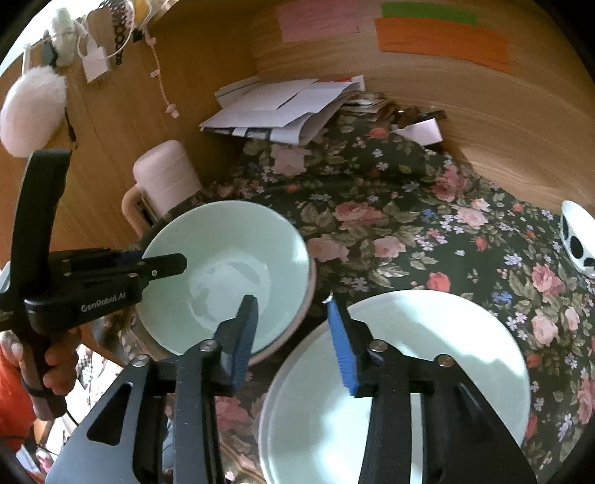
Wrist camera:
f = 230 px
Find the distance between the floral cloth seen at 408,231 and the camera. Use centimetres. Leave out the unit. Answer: 24.0
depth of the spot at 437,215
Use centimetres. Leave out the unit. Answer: 24.4
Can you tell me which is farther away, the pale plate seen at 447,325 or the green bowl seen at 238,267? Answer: green bowl
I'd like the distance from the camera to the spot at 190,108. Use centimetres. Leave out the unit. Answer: 30.1
